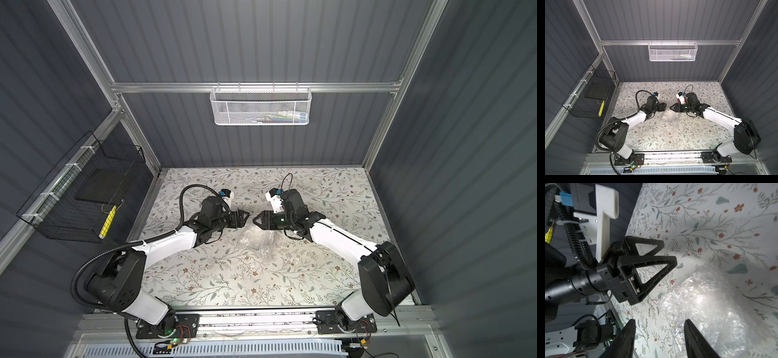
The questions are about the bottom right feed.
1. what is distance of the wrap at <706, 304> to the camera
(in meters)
0.177 meters
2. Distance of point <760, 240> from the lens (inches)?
6.9 inches
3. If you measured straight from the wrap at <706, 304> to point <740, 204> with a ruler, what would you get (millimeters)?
209 millimeters
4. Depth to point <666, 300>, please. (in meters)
0.236 meters
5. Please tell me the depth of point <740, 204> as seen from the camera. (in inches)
8.1 inches
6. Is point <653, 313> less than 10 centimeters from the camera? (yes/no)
No
